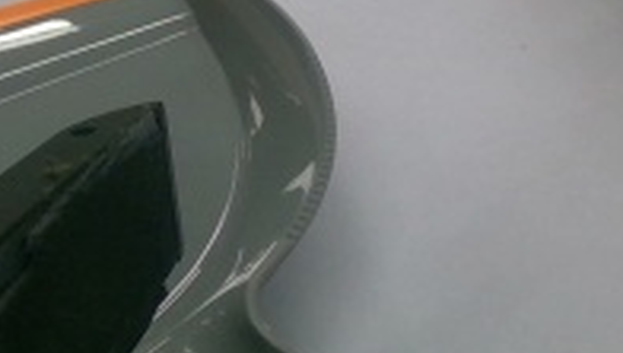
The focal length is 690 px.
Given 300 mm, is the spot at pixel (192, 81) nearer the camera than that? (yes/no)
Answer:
yes
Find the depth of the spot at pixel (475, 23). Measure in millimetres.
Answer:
266
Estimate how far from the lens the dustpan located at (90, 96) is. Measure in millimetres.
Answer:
216
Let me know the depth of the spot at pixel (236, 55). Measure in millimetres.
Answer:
223
